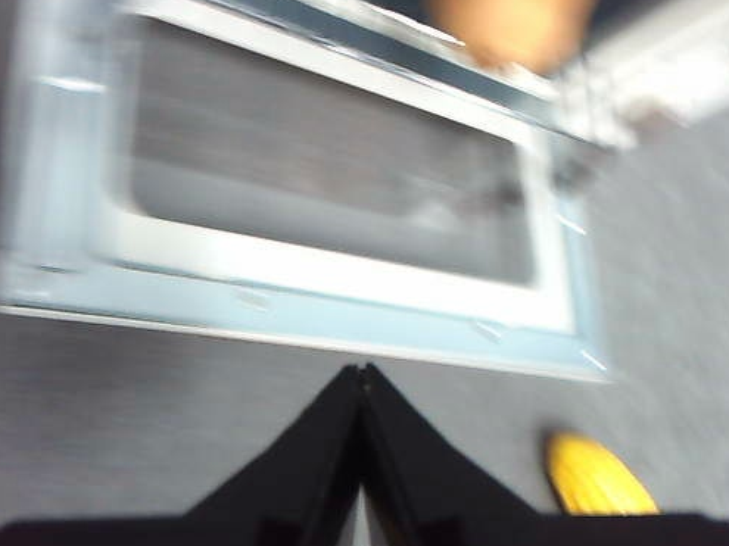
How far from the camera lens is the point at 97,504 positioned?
25.2 centimetres

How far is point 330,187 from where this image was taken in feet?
1.137

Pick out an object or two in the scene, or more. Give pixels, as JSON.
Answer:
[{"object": "lowered glass door", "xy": [320, 178]}]

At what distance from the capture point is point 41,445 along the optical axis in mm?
246

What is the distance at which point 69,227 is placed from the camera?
0.222m

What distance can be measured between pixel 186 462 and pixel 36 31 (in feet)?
0.568

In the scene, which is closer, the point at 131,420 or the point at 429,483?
the point at 429,483

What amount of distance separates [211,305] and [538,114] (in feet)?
0.815

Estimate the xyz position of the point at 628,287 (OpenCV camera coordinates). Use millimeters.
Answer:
(183, 10, 468)

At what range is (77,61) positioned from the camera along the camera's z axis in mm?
241

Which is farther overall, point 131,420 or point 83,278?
point 131,420

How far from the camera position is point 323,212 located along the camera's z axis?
34.0 cm

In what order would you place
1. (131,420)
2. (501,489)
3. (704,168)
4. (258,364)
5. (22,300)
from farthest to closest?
(704,168), (258,364), (131,420), (22,300), (501,489)

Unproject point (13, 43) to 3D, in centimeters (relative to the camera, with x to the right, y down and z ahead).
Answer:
(-14.6, -9.6, 27.6)

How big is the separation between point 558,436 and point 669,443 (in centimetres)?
10.7

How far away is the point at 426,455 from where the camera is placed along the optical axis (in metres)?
0.093

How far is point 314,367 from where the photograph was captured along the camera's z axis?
0.316 m

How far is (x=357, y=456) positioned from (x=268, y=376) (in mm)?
195
